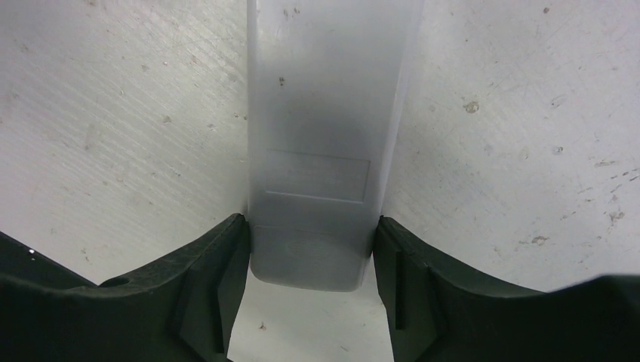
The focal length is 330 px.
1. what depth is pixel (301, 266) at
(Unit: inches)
5.6 inches
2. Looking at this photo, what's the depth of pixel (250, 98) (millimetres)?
112 millimetres
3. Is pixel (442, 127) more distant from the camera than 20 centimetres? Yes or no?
no
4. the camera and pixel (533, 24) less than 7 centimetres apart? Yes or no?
no
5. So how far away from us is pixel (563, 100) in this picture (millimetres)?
126 millimetres
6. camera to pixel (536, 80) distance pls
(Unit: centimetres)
12.3 centimetres
